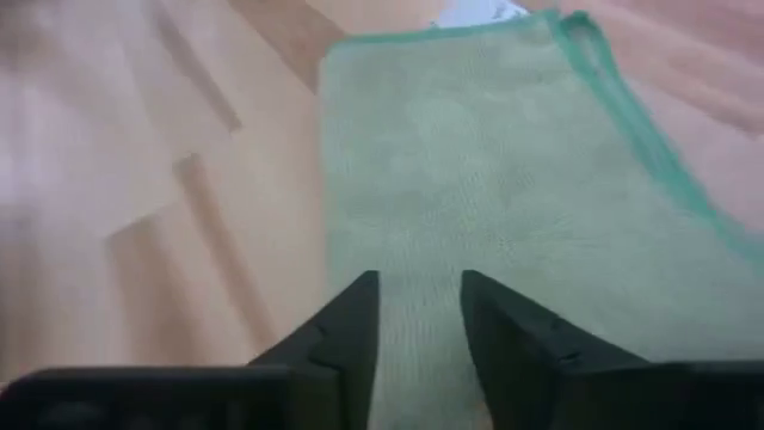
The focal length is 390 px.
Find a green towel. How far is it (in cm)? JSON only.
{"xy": [505, 171], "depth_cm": 15.6}
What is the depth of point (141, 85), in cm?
26.1
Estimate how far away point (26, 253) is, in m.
0.190
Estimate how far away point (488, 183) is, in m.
0.154
